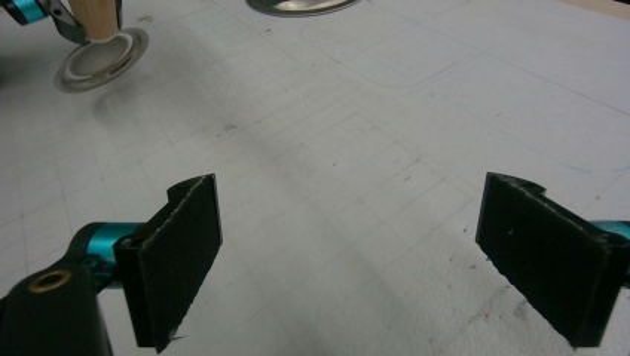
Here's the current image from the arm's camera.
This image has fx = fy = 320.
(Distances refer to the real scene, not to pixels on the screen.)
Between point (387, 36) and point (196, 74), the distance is 18cm.
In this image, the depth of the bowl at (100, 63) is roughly 26cm.
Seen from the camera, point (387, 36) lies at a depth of 30cm.
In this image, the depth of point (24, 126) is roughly 25cm.
